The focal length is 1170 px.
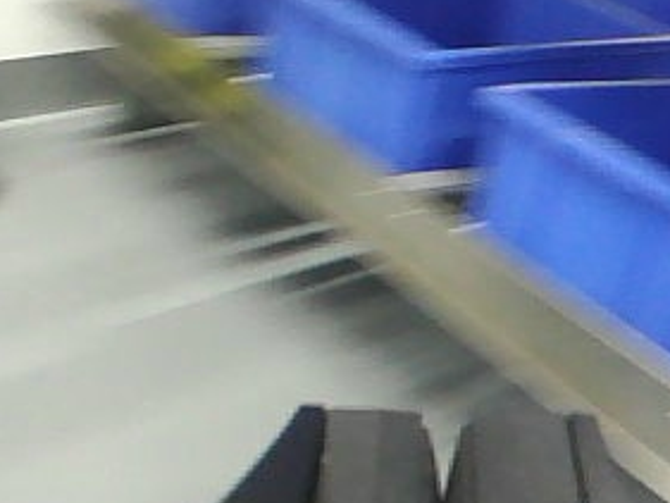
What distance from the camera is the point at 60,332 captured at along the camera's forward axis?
5.727 ft

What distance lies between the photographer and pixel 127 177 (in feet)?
7.20

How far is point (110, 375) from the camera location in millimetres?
1664

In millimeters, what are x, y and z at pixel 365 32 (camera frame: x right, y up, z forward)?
(39, 273, 1460)

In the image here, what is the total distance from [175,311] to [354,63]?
0.53m

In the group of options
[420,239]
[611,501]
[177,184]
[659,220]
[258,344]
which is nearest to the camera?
[611,501]

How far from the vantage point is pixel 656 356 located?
1134mm

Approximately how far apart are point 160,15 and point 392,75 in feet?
2.12

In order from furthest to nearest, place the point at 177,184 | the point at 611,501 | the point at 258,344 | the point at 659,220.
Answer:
1. the point at 177,184
2. the point at 258,344
3. the point at 659,220
4. the point at 611,501

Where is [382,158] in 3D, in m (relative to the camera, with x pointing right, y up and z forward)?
(0.060, 0.117, 1.476)

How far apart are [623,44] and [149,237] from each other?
2.869ft

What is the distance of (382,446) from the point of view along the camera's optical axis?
0.11m

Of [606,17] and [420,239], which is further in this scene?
[606,17]

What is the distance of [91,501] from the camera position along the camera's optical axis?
143.3 cm

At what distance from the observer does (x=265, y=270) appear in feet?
6.39

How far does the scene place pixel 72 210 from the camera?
2065 mm

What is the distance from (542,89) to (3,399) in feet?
2.68

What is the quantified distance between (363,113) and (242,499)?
141.8 centimetres

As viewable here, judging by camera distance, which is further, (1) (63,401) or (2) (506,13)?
(2) (506,13)

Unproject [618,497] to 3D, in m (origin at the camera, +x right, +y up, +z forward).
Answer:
(0.026, -0.023, 0.107)

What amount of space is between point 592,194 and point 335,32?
0.49 meters

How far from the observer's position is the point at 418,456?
0.11 metres

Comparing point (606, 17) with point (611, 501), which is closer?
point (611, 501)
